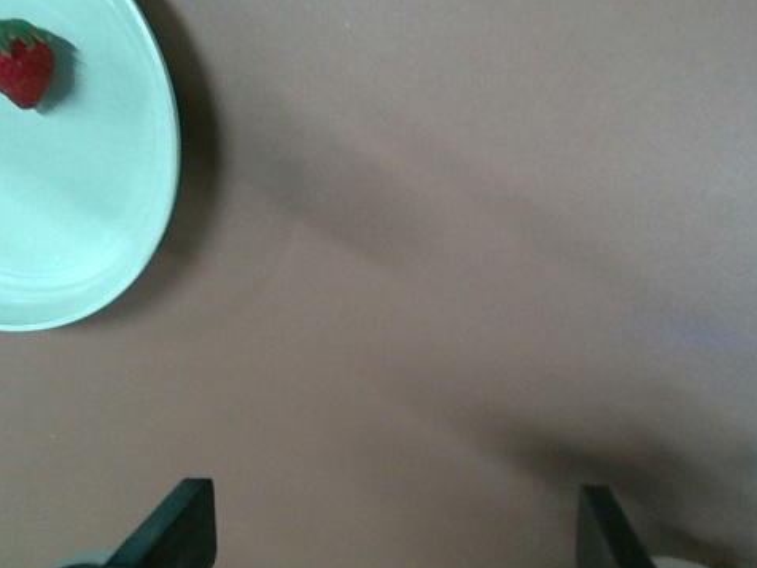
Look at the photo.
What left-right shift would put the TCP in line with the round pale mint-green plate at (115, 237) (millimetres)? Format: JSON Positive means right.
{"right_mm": -146}
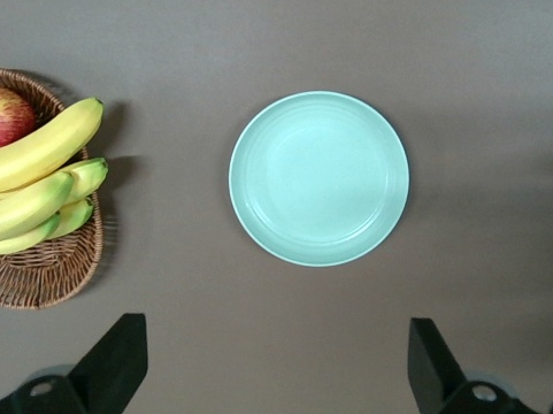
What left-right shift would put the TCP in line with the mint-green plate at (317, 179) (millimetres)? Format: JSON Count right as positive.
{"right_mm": 22}
